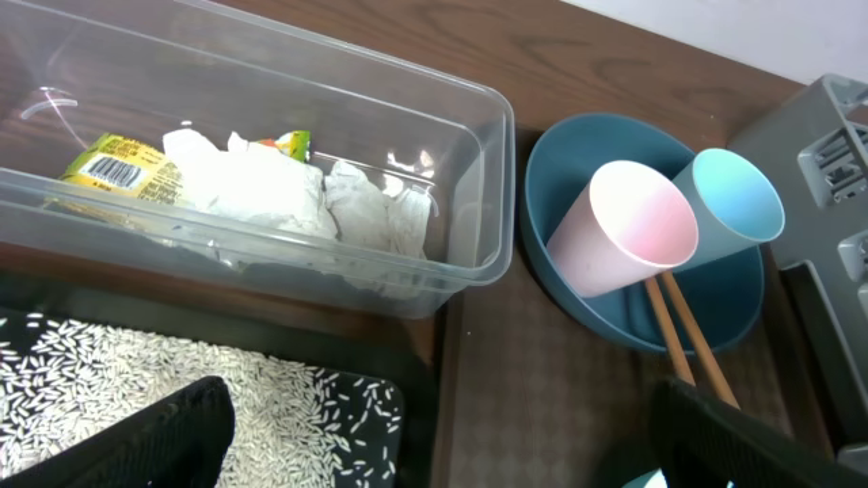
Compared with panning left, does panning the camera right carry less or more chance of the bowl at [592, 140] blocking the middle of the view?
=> more
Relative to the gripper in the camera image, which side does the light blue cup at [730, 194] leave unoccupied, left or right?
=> left
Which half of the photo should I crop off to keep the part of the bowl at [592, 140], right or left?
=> left
